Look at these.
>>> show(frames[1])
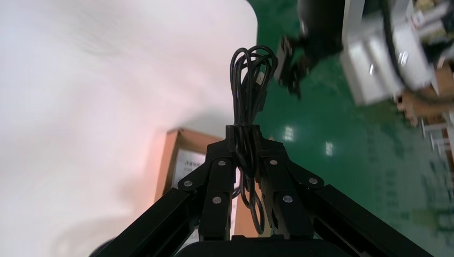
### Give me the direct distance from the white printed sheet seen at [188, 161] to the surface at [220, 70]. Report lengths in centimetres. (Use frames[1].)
22.9 cm

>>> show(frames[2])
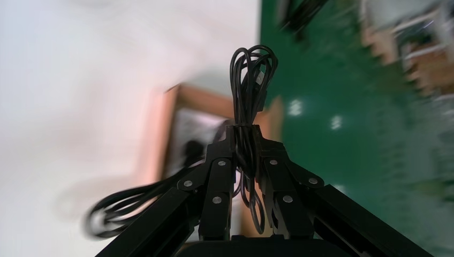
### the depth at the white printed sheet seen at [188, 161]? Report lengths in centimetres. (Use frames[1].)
43.2 cm

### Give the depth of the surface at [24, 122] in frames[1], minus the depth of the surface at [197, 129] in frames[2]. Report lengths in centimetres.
-12.6 cm

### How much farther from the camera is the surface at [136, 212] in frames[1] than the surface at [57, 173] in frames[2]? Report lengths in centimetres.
7.5 cm

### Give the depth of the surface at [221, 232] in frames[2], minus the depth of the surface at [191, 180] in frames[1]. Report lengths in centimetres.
-2.7 cm

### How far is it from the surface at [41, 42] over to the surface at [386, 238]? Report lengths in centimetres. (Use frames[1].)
42.2 cm

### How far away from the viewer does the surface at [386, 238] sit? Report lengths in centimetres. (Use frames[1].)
7.3 cm

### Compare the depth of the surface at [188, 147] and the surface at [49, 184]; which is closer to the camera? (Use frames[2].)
The surface at [49, 184]

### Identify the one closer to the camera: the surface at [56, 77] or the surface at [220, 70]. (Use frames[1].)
The surface at [56, 77]

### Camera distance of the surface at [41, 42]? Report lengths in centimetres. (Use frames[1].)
31.7 cm

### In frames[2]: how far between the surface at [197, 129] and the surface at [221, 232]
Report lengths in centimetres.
34.5 cm

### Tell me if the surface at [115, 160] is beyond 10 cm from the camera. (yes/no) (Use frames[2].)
Yes

